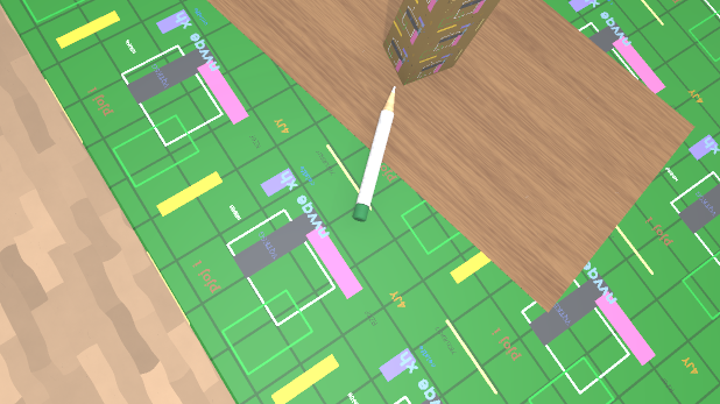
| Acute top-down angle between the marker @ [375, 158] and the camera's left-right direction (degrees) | 75 |
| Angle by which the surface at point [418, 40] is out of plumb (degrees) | 0 |
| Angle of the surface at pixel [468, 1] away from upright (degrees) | 0 |
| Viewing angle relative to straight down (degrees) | 18 |
